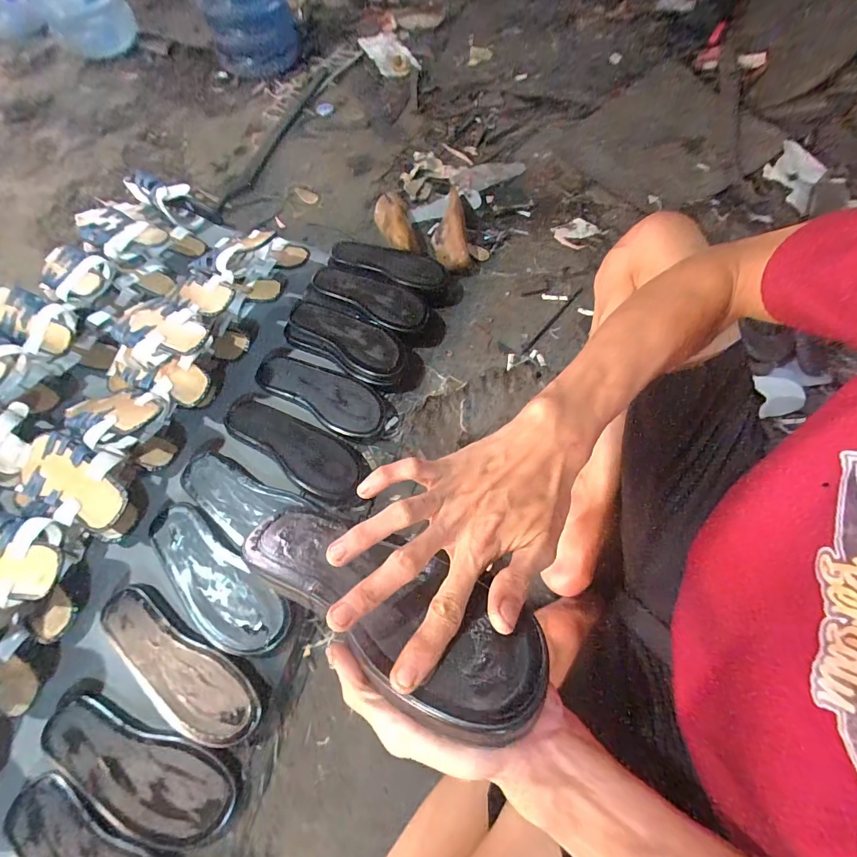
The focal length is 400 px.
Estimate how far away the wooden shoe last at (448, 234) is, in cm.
90.2
